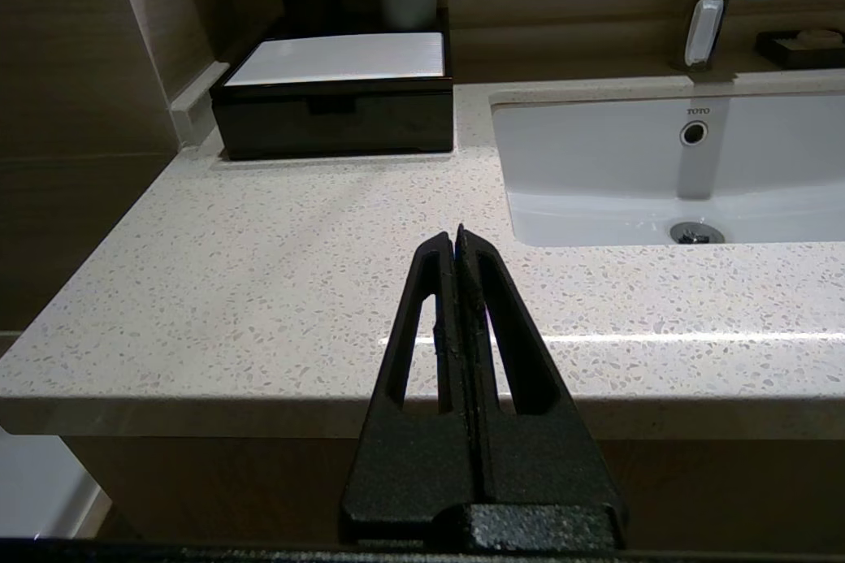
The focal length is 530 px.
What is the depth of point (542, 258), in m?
0.358
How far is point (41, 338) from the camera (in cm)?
32.9
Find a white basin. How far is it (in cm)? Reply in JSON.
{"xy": [805, 170], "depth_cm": 62.2}
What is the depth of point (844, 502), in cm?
34.2
